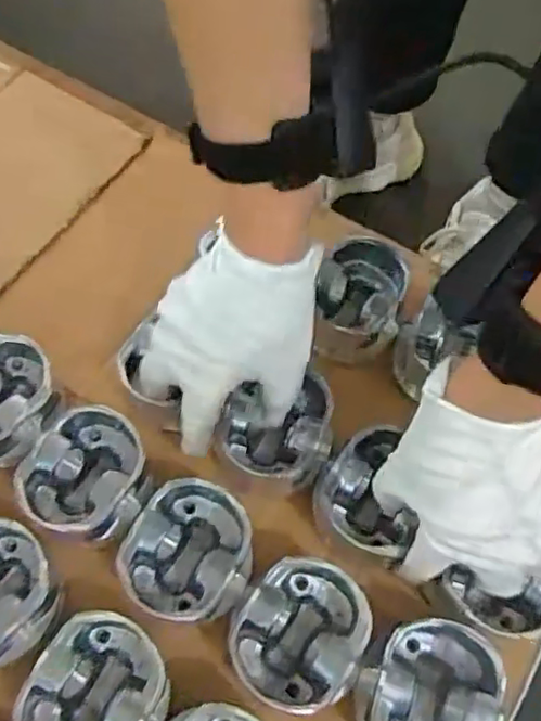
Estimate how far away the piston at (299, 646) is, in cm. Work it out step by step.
Edges: (299, 557), (299, 715)
Actual span ≈ 9.7 cm
Span in pixels = 715 - 557 = 158 px
Focal length ≈ 680 px
Distance = focal length * actual span / span in pixels = 680 * 9.7 / 158 = 41.7 cm
